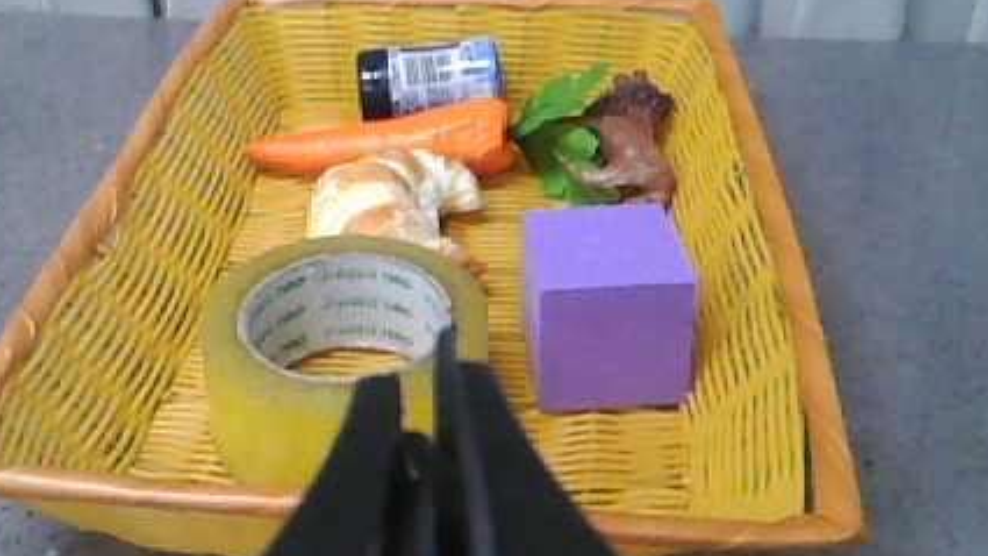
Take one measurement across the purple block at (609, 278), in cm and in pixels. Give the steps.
True span ≈ 8.2 cm
Edge pixels: (606, 206), (615, 408)
Span in pixels = √((615 - 606)² + (408 - 206)²) = 202 px
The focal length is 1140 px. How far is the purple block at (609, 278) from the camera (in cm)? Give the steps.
Depth = focal length × true span / span in pixels = 1140 × 8.2 / 202 = 46.3 cm
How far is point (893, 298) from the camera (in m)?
0.54
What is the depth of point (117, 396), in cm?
44.8
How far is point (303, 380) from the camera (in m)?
0.40
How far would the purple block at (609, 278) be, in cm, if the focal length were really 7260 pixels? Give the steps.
Depth = focal length × true span / span in pixels = 7260 × 8.2 / 202 = 294.7 cm
